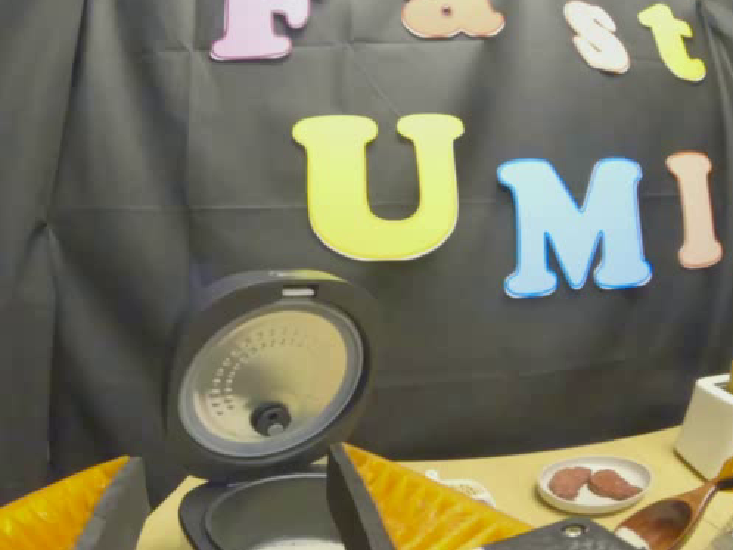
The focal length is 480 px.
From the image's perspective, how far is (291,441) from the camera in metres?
0.538

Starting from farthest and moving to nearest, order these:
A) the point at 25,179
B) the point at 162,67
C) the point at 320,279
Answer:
the point at 162,67, the point at 25,179, the point at 320,279

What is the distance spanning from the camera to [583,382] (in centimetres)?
99.1

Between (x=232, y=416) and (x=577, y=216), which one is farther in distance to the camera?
(x=577, y=216)

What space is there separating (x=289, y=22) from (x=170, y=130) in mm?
409

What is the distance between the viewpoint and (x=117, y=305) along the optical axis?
2.876ft

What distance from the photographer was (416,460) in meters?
0.958

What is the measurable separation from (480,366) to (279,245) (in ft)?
1.654

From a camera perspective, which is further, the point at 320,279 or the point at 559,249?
the point at 559,249

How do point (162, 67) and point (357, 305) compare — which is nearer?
point (357, 305)

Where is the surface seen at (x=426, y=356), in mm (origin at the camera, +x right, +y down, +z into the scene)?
(128, 186, 946)

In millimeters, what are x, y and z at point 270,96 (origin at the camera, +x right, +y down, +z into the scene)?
(-191, -434, 928)

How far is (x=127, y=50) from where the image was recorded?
90.1cm

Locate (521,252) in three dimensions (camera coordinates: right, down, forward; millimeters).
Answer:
(329, -44, 958)

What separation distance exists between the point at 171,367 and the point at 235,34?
0.908 metres

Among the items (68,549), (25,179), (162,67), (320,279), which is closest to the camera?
(68,549)

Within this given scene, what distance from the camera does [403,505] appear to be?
12.6 cm

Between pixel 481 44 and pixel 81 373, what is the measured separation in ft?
4.103

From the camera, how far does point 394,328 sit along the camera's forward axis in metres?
0.936

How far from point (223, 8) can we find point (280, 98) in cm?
33.4

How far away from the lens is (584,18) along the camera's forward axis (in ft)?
3.298

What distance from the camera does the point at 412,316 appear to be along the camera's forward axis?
93.9cm

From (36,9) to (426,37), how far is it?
933 millimetres
